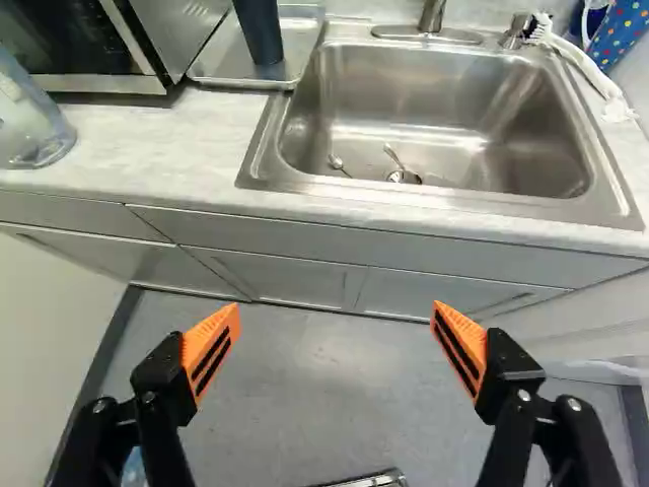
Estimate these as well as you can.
Prompt: Where along the depth axis is the sink at [425, 199], counting from the camera? I need it in centimetres.
Response: 37.1

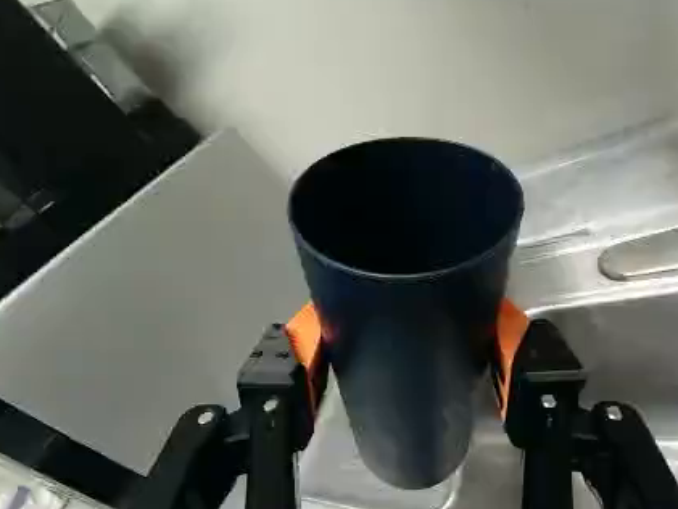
Prompt: Where along the depth axis is the metal tray at [342, 466], counting from the camera? I need it in centimetres.
Response: 42.3

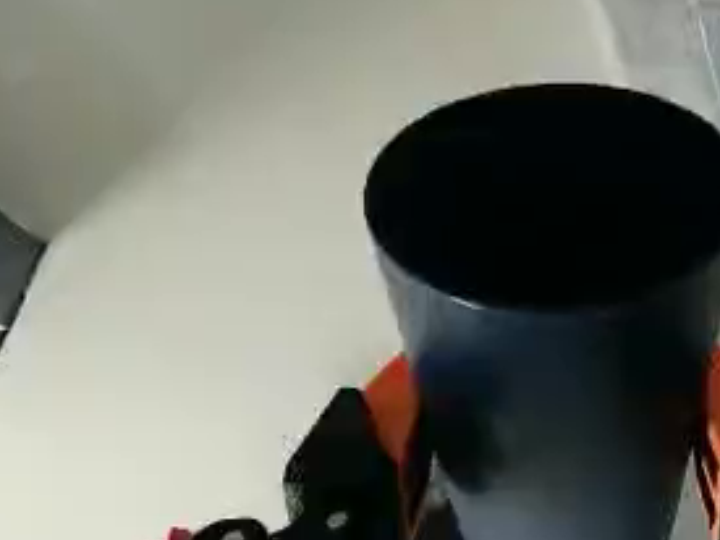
Prompt: Where along the depth axis is the point at [113, 124], counting from the camera? I need it in centimetres.
Response: 48.6

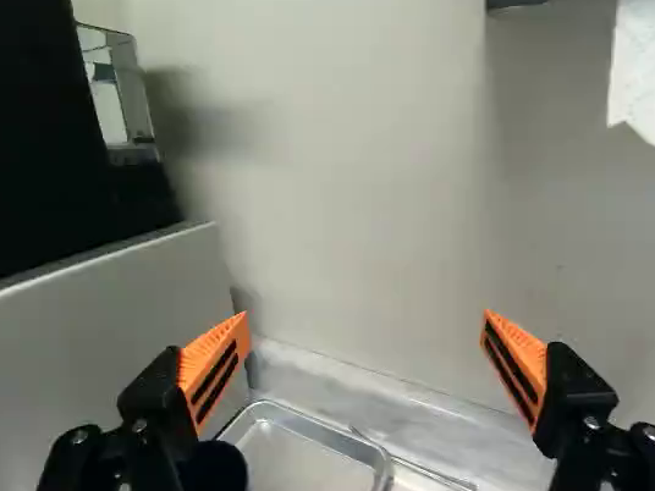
Prompt: Where along the depth axis is the point at [76, 290], counting from the camera? I need it in centimetres.
Response: 26.2

